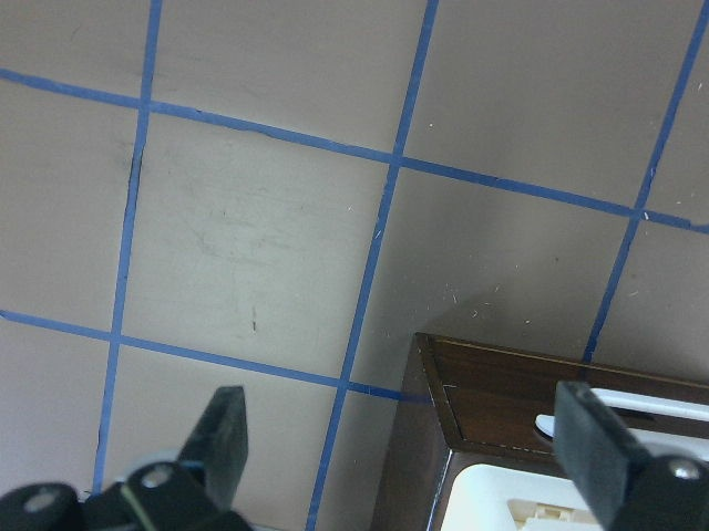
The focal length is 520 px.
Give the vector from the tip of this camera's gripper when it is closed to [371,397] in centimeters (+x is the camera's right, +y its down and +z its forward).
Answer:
(-0.3, 10.2, 38.5)

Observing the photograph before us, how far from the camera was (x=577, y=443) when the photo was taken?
12.7cm

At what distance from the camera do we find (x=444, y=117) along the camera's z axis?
483 mm

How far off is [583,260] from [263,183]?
0.322 meters

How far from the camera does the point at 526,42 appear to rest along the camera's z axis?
1.536 feet

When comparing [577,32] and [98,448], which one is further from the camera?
[98,448]

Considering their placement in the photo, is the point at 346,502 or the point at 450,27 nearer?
the point at 450,27

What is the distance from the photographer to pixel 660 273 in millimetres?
515

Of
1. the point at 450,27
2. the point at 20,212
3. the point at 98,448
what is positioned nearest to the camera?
the point at 450,27

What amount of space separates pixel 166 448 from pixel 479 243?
14.99 inches

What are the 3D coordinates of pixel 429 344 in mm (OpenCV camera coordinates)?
(64, 78, 503)

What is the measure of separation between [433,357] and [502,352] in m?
0.091

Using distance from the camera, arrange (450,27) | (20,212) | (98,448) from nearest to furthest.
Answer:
(450,27) < (20,212) < (98,448)

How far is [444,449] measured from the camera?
33.1cm

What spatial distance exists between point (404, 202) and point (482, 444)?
244mm

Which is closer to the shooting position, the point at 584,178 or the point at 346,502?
the point at 584,178

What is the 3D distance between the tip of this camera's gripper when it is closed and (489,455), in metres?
0.191

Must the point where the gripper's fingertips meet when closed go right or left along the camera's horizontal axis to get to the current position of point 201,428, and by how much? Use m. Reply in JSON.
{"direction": "left", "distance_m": 0.049}

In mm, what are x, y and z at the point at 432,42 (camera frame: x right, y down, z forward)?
(63, -201, 468)

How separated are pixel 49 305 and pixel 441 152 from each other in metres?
0.420

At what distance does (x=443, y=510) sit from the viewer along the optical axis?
32.2cm

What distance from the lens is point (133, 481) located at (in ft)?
0.317

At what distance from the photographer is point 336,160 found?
491mm

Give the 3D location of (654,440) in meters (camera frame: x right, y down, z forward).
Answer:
(0.215, 0.131, 0.381)

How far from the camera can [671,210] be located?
0.501 m

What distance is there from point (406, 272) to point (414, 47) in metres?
0.211

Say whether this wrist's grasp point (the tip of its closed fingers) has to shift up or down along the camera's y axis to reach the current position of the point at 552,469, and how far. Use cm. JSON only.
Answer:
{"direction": "down", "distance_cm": 8.8}
